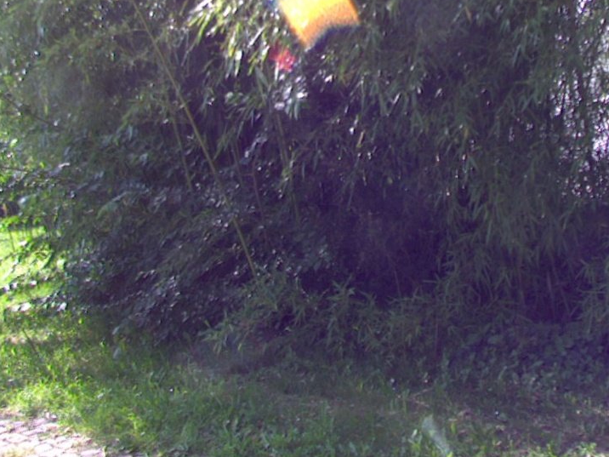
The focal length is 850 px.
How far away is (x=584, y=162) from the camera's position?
4824mm

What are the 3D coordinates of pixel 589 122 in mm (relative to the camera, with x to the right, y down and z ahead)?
(1657, -600, 4793)

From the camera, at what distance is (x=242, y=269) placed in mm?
6850

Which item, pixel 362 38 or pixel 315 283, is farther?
pixel 315 283

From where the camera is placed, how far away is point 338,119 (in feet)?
17.6

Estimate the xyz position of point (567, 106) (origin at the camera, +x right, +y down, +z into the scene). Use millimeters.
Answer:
(1551, -691, 4841)

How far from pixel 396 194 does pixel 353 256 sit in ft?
1.97

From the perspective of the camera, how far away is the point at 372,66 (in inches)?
180

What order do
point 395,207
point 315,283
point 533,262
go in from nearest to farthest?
point 533,262 < point 315,283 < point 395,207

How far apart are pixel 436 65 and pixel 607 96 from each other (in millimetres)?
996

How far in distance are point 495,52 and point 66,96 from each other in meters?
5.39

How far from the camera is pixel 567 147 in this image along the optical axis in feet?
14.7

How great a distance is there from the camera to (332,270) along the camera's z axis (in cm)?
567

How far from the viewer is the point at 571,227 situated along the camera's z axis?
15.4 feet

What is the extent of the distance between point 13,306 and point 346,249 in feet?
13.6

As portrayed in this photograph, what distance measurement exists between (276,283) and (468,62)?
2566 mm

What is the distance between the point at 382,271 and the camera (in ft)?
21.4

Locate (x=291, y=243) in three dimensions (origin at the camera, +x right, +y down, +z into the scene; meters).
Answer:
(-0.09, 0.11, 6.35)

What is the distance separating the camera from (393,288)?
21.4ft

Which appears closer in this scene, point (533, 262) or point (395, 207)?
point (533, 262)

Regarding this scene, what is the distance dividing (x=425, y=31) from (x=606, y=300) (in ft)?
8.70

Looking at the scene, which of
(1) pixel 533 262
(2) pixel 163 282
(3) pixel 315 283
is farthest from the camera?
(2) pixel 163 282

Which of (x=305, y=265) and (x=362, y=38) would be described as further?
(x=305, y=265)
